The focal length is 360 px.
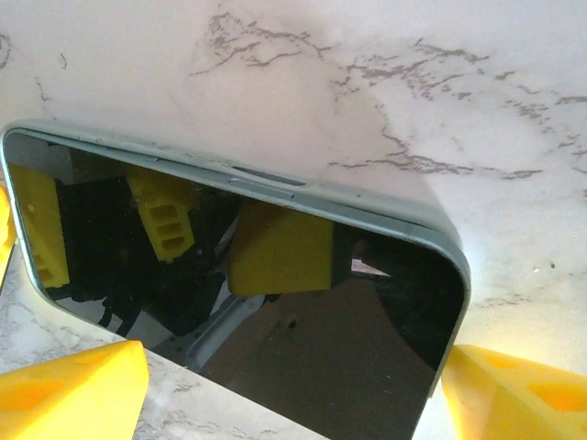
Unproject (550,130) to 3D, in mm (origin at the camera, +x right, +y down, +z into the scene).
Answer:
(54, -20, 76)

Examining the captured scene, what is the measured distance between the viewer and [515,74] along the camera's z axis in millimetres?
74

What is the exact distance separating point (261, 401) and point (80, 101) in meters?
0.117

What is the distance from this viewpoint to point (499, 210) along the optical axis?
0.084m

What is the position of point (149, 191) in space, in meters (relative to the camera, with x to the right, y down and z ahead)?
(-0.042, -0.009, 0.105)

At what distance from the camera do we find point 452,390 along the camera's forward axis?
3.51 inches

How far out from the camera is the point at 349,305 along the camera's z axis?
9.5cm

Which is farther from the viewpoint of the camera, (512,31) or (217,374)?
(217,374)

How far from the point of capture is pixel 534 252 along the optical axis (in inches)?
3.34

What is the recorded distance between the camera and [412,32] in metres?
0.078

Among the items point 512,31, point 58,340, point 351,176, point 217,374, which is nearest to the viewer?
point 512,31

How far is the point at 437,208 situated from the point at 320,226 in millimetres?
29

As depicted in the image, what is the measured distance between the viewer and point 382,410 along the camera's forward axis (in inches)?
4.10

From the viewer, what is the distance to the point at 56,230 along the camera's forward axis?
4.95 inches

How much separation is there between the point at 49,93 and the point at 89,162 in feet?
0.112

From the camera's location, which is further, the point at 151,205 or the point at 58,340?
the point at 58,340

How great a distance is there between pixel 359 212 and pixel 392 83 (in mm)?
31
